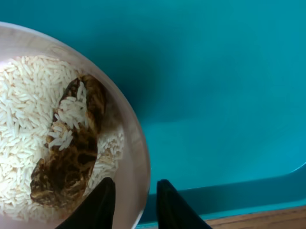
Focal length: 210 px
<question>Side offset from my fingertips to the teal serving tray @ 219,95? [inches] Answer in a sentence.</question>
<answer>To be in line with the teal serving tray @ 219,95, the fingertips should slide 2.0 inches to the right.</answer>
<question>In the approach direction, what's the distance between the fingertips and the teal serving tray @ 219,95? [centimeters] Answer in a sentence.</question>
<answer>The gripper's remaining advance to be level with the teal serving tray @ 219,95 is 4.9 centimeters.</answer>
